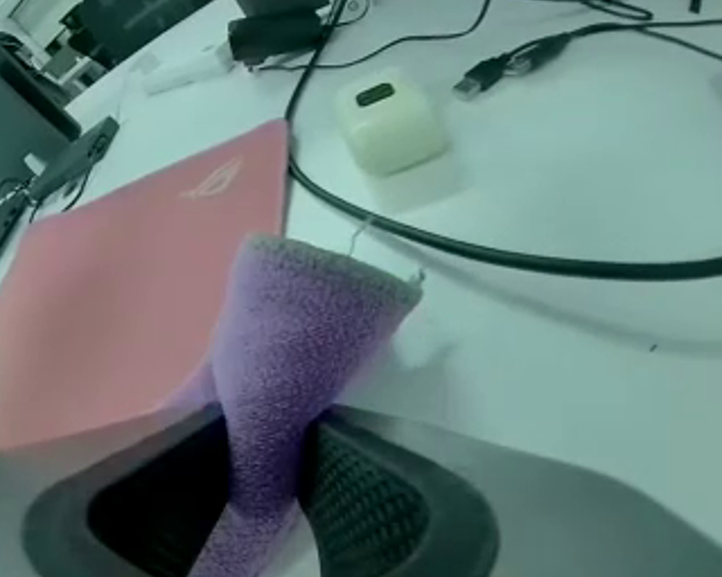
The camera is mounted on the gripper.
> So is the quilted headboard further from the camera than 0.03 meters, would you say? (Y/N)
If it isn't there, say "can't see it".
can't see it
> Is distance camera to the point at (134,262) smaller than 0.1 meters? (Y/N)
N.
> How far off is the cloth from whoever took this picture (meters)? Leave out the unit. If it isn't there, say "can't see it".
0.071
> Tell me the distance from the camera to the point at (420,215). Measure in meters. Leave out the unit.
0.160
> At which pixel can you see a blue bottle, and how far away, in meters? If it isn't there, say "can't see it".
can't see it
